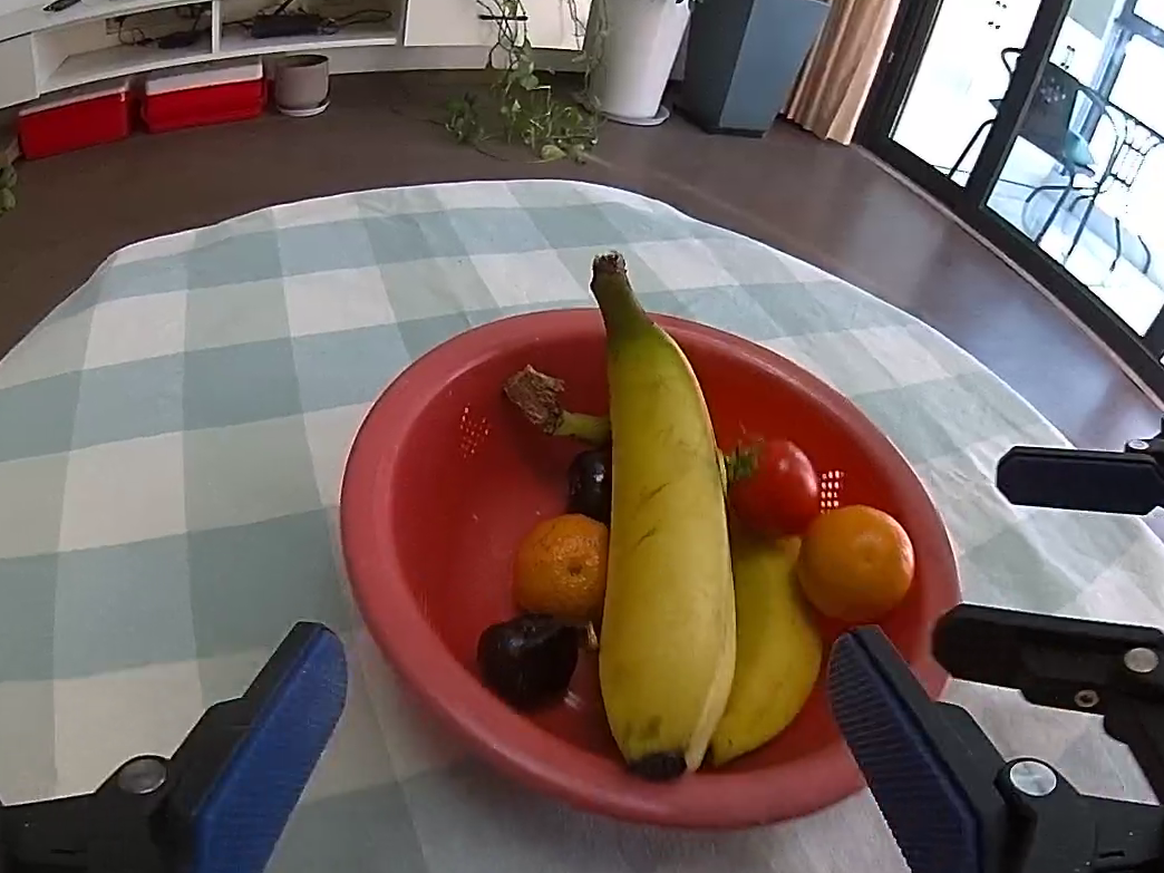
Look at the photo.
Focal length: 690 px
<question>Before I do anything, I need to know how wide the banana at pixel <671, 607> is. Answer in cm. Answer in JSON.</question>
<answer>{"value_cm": 3.5}</answer>
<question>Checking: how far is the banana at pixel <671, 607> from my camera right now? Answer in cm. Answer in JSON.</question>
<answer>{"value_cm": 16.7}</answer>
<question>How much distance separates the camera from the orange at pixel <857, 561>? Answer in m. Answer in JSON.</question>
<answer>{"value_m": 0.199}</answer>
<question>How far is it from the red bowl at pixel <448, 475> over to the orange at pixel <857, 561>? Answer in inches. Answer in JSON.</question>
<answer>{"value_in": 5.4}</answer>
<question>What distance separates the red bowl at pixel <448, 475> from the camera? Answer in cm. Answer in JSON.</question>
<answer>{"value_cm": 23.4}</answer>
